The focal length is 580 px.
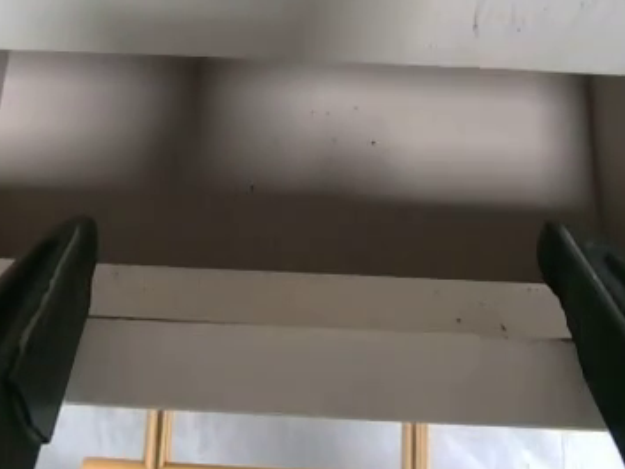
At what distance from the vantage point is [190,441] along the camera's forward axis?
61.1cm

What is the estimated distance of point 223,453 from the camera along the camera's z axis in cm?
60.5

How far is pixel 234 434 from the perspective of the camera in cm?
61.1

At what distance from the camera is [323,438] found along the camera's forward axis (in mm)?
614

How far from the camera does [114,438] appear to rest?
0.616m

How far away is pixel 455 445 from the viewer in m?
0.619

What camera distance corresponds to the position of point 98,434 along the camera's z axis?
2.014ft

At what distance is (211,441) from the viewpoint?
1.991 feet
